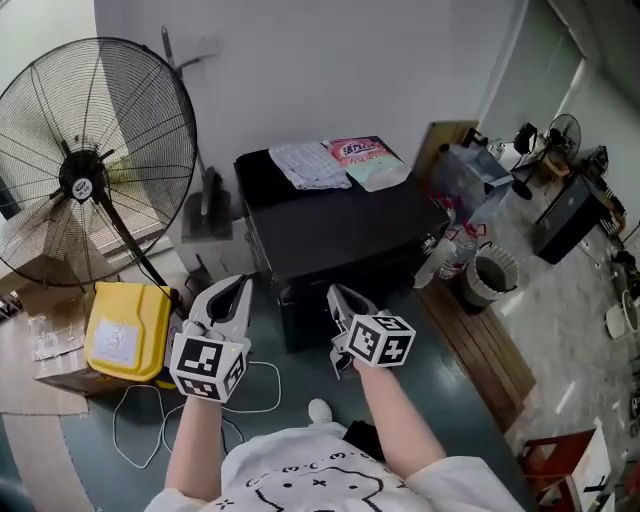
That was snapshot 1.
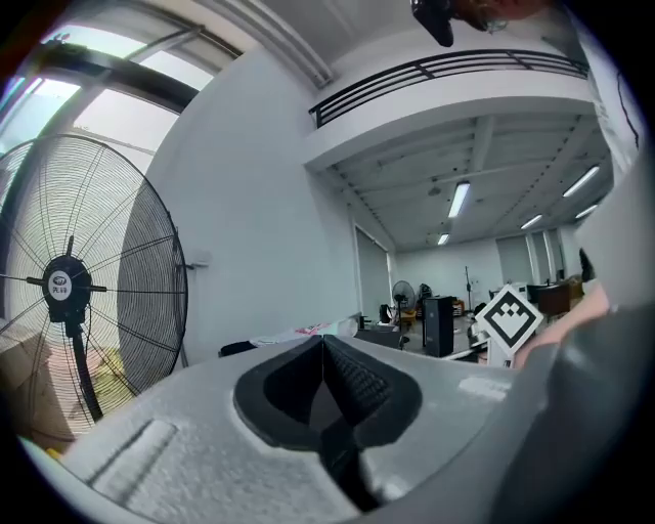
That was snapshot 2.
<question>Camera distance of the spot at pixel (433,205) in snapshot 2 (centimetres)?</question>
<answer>Roughly 281cm.</answer>
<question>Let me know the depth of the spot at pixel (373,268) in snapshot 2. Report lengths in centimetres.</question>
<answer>It's roughly 365cm from the lens.</answer>
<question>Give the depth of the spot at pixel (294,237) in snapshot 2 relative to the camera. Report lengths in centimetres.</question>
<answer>Depth: 127cm.</answer>
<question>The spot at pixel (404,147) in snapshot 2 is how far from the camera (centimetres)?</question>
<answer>154cm, roughly.</answer>
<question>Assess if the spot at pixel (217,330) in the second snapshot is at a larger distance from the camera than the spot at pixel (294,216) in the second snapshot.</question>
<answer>nope</answer>
